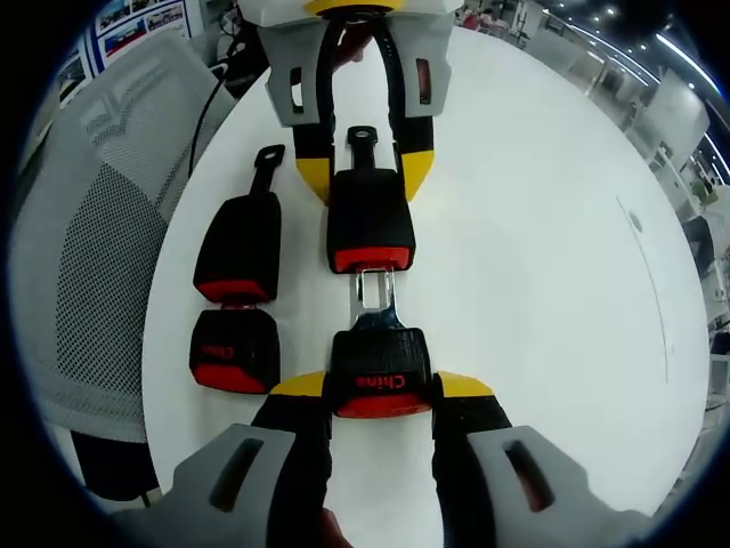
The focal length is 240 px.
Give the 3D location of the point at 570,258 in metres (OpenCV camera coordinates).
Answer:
(0.198, -0.016, 0.180)

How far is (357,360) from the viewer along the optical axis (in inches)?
4.67

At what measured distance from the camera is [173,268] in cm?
15.3

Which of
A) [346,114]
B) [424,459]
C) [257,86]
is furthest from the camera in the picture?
[257,86]

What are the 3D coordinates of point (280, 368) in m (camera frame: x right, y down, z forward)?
(-0.052, 0.054, 0.125)

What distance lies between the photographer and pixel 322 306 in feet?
0.490

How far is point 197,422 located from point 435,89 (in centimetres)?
25.4

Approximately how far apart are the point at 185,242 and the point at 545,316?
30.5cm

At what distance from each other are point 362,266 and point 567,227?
0.751ft

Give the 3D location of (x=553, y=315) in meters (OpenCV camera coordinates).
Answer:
(0.149, 0.033, 0.154)

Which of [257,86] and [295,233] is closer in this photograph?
[295,233]

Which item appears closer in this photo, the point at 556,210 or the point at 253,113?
the point at 556,210

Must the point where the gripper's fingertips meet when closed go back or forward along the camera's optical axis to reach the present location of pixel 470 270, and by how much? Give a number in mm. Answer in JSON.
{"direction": "forward", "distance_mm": 41}

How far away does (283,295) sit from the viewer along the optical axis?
15.1cm

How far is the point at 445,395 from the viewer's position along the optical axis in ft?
0.280

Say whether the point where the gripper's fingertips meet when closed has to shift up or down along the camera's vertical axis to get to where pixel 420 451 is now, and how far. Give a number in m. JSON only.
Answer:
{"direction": "down", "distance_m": 0.043}

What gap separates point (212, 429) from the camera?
10.8 cm

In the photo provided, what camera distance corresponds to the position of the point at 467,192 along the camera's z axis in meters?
0.200

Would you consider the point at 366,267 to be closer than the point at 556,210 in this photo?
Yes

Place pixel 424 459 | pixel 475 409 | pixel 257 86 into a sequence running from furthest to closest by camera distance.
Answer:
pixel 257 86 → pixel 424 459 → pixel 475 409

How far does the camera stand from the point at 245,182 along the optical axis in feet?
0.635

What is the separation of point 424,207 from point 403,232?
6.3 cm

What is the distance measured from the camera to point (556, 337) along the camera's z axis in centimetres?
14.7

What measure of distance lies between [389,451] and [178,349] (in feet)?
0.518

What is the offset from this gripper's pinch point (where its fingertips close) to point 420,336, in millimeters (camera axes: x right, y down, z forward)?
(23, -28, 2)

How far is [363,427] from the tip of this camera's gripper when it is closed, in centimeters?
2.8
